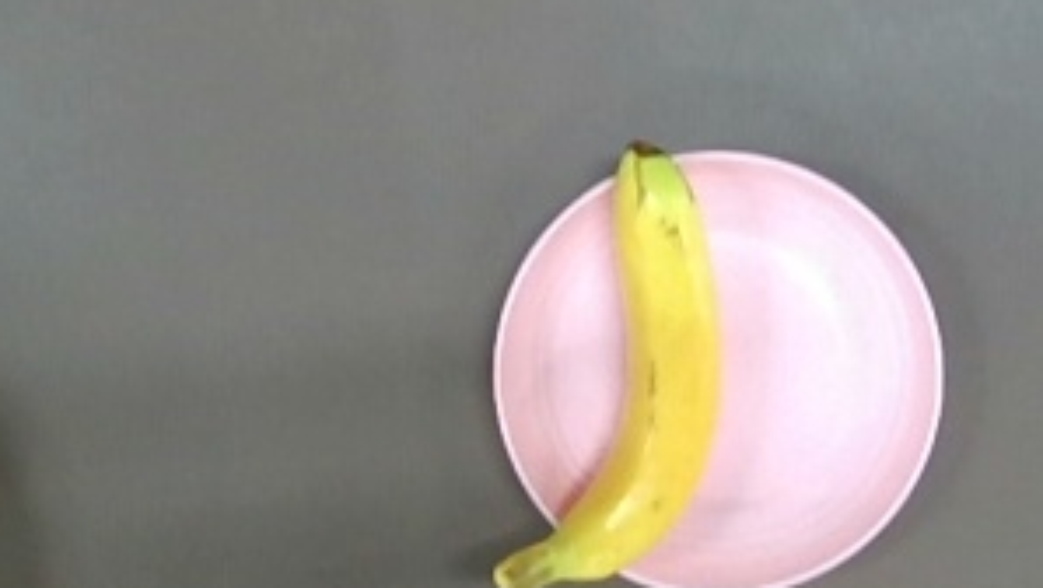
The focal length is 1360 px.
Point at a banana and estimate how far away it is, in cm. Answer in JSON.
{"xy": [673, 358], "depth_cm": 56.8}
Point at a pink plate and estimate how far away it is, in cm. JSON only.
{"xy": [820, 299], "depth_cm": 60.7}
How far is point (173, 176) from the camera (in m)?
0.626
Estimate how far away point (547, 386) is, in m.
0.610
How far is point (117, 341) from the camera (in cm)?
63.1
